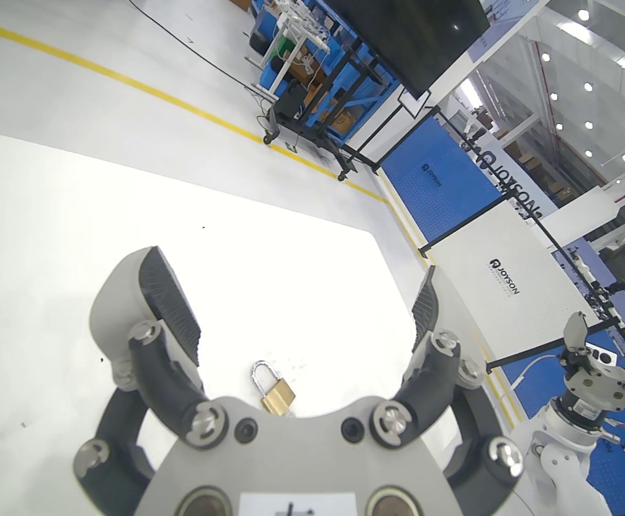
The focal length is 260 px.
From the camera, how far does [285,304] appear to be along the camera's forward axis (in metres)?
0.449

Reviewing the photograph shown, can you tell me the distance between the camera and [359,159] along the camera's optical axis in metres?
3.732

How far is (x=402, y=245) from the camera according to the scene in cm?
309.0

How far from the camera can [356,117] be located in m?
3.146

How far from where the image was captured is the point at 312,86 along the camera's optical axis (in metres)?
2.898

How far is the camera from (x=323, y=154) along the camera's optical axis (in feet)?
9.774

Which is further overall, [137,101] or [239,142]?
[239,142]

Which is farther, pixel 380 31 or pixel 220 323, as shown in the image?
pixel 380 31

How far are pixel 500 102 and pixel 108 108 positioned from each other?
7.555 meters

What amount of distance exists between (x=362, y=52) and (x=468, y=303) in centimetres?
292.3

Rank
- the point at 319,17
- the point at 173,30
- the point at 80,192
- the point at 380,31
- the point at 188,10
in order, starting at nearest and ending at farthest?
the point at 80,192 < the point at 380,31 < the point at 173,30 < the point at 188,10 < the point at 319,17

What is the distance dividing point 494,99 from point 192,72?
666.5 cm

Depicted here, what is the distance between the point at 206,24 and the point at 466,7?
9.618ft

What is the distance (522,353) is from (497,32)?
344.2 centimetres

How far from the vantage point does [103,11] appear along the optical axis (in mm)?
1721

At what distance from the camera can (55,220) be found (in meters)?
0.275

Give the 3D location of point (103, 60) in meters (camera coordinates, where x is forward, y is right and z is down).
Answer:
(1.472, -1.366, -1.290)

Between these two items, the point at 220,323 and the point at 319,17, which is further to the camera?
the point at 319,17

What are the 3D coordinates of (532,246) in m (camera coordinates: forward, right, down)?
(2.495, 2.218, -0.118)

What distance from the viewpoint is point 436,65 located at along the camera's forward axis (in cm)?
225.0

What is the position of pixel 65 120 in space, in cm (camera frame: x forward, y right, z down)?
(111.2, -121.2, -67.3)

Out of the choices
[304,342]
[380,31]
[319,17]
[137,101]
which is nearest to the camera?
[304,342]

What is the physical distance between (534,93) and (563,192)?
222.8 centimetres
